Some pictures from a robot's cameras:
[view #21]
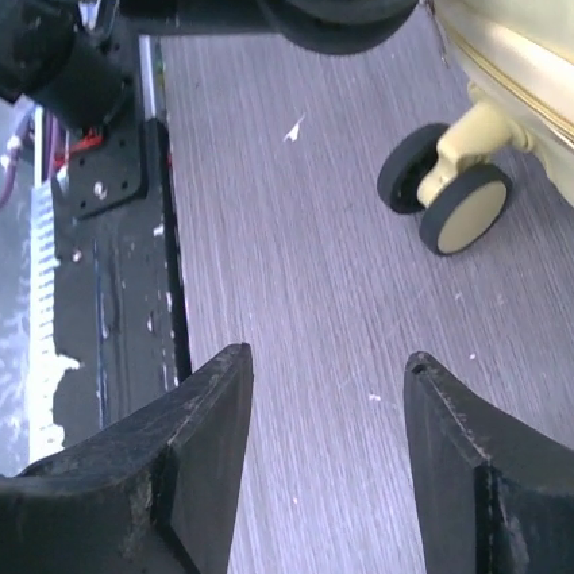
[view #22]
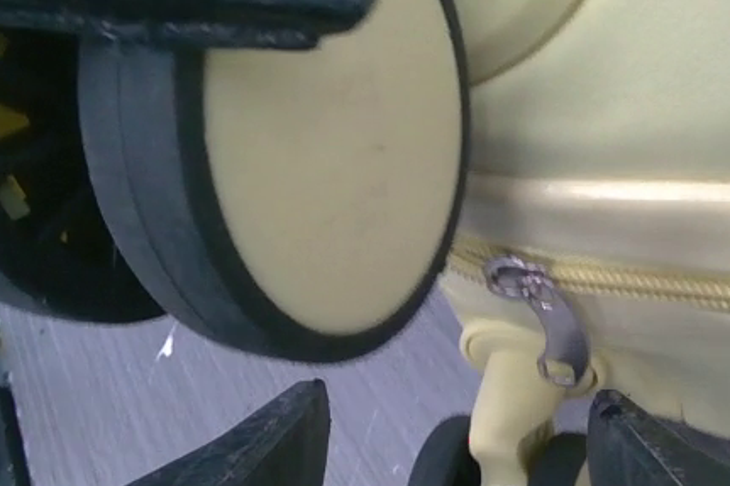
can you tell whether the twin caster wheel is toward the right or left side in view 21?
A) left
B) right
B) right
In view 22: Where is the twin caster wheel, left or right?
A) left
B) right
A) left
